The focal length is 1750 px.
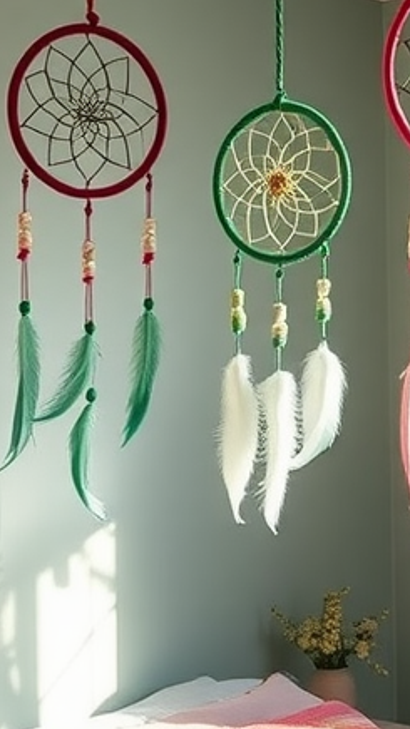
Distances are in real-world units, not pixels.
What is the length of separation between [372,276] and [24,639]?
5.23ft

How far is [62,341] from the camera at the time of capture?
13.4ft

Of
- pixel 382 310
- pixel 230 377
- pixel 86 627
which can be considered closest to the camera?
pixel 230 377

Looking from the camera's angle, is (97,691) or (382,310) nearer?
(97,691)

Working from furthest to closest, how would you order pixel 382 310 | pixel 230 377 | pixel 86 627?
pixel 382 310 > pixel 86 627 > pixel 230 377

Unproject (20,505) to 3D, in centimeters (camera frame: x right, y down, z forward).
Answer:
(-42, 32, 397)

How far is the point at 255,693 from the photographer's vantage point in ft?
12.9

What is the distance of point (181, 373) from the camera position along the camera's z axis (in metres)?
4.36

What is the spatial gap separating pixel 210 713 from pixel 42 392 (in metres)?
0.82

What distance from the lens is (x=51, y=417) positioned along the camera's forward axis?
3754 mm

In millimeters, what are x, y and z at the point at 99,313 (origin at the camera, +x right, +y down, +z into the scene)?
(-250, -121, 4176)

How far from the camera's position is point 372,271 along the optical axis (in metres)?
4.97

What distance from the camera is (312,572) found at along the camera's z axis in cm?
472

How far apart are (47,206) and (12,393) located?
44 centimetres

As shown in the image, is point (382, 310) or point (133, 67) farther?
point (382, 310)

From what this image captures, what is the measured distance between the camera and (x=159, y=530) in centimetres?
429

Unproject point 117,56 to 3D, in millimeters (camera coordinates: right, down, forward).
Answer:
(-205, -728, 4170)

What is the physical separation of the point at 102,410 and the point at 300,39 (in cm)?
122

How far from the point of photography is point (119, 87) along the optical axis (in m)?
4.18

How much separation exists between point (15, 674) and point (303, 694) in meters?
0.66

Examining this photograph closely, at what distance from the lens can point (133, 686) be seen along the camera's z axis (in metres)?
4.23

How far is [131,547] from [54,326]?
58cm

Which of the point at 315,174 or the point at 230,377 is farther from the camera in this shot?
the point at 315,174
